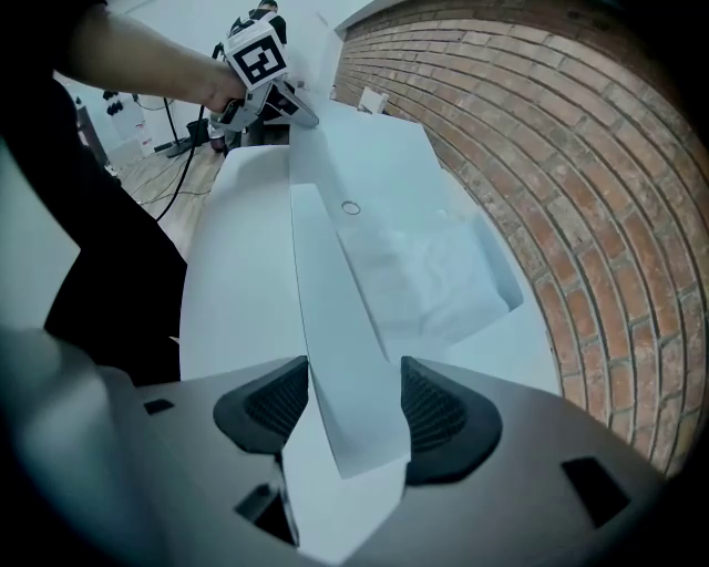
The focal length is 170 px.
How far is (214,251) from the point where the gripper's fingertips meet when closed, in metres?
0.19

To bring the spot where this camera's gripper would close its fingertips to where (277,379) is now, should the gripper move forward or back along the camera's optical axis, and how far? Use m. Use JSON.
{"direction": "back", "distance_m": 0.043}

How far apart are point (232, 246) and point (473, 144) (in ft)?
2.00

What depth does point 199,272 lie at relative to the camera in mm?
150

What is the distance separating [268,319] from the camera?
15.3 centimetres

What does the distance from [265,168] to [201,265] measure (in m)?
0.20

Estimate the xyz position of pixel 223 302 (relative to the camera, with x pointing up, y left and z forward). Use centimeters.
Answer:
(-2.6, 13.8, 14.7)

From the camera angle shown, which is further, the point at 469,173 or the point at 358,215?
the point at 469,173

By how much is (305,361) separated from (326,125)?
37.1 centimetres

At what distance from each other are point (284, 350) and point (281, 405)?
0.281 feet

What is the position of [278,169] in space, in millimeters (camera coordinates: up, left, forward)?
(186, 133, 244)

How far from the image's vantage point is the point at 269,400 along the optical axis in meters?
0.06

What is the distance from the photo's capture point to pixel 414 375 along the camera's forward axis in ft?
0.24

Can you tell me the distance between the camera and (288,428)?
0.227 ft

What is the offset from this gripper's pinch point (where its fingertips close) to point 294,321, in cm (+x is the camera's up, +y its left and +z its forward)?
(0.9, 5.5, 5.2)

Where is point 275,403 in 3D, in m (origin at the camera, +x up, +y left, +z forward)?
(-0.057, 0.036, 0.061)

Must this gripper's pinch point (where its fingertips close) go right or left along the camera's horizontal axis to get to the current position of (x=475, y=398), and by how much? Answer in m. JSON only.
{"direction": "right", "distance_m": 0.047}

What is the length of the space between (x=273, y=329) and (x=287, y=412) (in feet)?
0.31

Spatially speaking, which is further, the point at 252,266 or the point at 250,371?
the point at 252,266

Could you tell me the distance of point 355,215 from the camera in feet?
0.77

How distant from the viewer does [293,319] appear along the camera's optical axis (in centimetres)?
15.9

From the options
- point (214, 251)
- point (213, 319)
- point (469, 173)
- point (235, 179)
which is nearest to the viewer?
point (213, 319)

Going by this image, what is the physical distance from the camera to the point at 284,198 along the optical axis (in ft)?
0.72

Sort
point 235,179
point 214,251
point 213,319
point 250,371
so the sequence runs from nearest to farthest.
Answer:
point 250,371
point 213,319
point 214,251
point 235,179

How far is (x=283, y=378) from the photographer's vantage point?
0.07 metres

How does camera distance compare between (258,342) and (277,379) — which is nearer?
(277,379)

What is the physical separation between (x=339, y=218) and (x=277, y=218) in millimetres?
85
